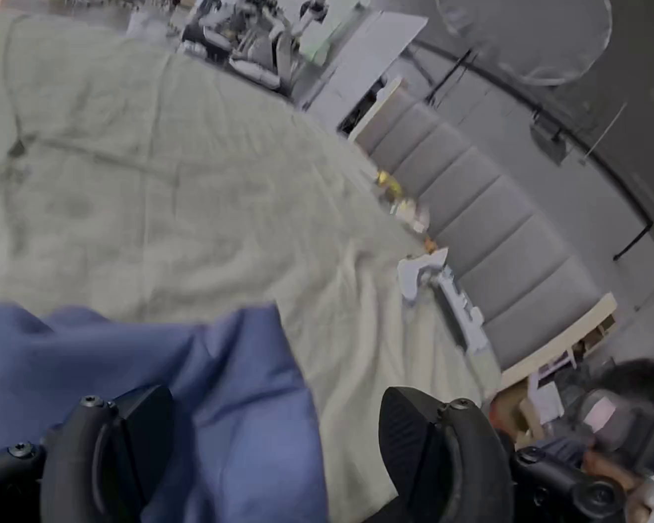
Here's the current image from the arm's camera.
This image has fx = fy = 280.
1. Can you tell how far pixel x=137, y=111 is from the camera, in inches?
12.2 in
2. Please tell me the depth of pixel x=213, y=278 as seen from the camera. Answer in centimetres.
23.5 cm
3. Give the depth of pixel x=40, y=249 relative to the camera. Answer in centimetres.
12.8 cm
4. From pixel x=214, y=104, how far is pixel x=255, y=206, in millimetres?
339 mm
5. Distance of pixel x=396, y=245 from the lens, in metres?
0.650 m
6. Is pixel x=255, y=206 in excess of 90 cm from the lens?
No
